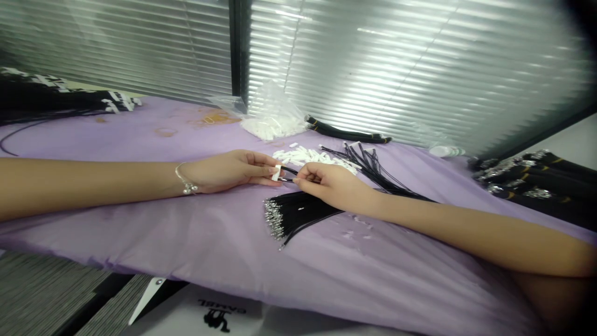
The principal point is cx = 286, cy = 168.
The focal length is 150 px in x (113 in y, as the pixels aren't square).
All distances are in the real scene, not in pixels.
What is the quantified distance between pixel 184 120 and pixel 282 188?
0.402 metres

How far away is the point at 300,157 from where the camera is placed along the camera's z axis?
0.328 meters

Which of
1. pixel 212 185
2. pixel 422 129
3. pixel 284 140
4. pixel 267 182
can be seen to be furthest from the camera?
pixel 422 129

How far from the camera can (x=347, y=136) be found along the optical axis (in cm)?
52.9

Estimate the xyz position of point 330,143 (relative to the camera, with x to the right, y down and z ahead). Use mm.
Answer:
(137, -101, 456)

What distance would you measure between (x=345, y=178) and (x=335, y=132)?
396 mm

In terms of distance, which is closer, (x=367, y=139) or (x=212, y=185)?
(x=212, y=185)

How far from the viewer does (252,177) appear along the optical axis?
0.744ft

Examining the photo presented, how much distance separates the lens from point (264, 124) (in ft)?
1.423

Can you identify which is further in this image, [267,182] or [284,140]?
[284,140]

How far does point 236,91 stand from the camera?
0.537m

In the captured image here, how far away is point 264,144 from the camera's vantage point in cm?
36.1

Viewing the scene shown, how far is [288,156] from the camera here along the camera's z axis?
0.324 meters

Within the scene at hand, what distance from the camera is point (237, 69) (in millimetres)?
481

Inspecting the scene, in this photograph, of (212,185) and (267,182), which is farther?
(267,182)

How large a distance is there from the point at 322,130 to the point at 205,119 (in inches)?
15.05

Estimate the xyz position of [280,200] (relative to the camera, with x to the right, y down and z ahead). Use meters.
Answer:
(-0.009, 0.061, 0.206)

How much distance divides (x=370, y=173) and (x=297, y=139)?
0.748 ft

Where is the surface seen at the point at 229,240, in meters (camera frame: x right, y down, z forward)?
(-0.058, 0.098, 0.149)

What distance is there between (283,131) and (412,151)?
0.450m

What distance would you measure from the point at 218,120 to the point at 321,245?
510 mm

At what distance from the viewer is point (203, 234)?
0.492ft

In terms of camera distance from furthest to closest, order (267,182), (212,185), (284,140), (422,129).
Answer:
(422,129)
(284,140)
(267,182)
(212,185)
